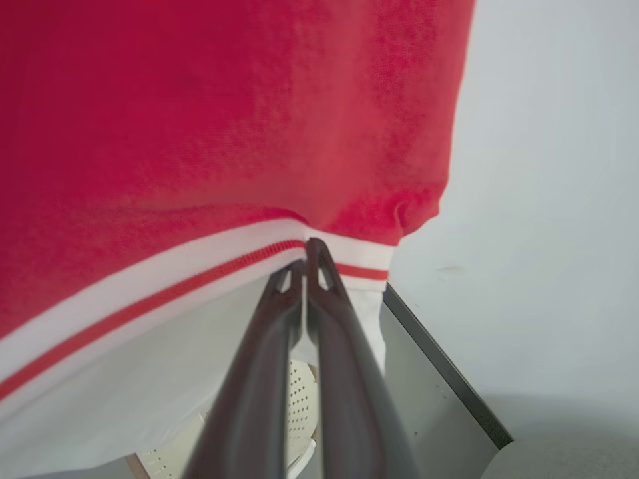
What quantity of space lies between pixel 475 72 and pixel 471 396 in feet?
1.711

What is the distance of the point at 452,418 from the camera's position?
2.040 feet

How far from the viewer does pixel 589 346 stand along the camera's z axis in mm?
433

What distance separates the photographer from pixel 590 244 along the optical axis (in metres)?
0.411

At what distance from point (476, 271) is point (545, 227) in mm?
123

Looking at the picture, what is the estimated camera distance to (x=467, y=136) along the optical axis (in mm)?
506

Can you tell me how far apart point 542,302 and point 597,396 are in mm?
128

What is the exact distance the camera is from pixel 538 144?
43.3 centimetres

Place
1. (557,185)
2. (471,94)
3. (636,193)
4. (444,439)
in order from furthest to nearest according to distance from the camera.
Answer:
(444,439)
(471,94)
(557,185)
(636,193)

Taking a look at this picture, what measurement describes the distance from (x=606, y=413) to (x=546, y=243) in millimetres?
222

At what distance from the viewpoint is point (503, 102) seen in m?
0.456

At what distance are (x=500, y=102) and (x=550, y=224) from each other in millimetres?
172

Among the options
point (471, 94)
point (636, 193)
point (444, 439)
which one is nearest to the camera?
point (636, 193)

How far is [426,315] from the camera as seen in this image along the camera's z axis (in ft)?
2.111

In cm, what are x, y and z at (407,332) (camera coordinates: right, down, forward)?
(18.0, 19.0, 70.1)

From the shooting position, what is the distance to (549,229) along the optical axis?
0.444m

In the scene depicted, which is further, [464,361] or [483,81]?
[464,361]

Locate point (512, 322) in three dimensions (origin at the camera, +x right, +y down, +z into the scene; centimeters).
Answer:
(28.1, 12.1, 51.1)

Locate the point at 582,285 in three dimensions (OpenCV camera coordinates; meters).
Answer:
(0.319, 0.056, 0.427)

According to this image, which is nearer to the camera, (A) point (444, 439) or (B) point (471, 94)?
(B) point (471, 94)

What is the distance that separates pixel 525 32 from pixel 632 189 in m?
0.219

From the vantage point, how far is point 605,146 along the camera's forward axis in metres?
0.380

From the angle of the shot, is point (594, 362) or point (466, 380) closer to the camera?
point (594, 362)
